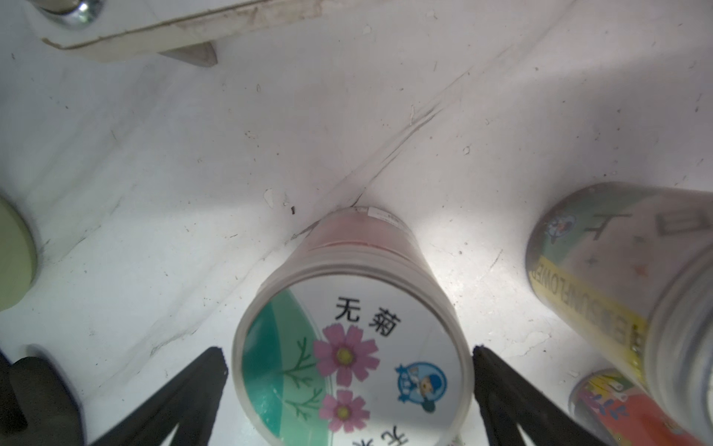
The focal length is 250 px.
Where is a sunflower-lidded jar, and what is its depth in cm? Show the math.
Pixel: (352, 363)
Opposite edges: (238, 326), (459, 326)
Size in pixels = 459 − 238 = 221 px
Actual size ≈ 7.3 cm
Distance = focal length × actual size ÷ size in pixels = 250 × 7.3 ÷ 221 = 8.3 cm
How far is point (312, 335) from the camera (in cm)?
8.2
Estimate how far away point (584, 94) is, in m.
0.135
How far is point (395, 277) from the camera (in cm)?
7.8
